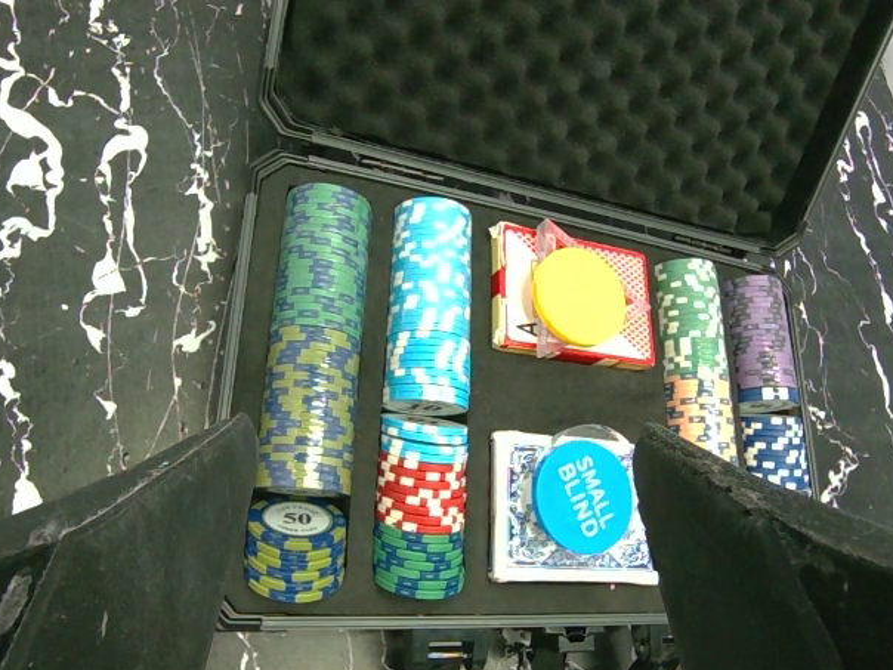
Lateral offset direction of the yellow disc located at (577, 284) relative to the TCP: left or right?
right
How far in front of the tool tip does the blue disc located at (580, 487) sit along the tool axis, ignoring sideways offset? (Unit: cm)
roughly 5.6 centimeters
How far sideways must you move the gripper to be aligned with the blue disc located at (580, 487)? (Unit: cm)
right by 6.0 centimeters
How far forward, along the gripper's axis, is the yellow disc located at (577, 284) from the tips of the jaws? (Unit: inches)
roughly 5.7 inches
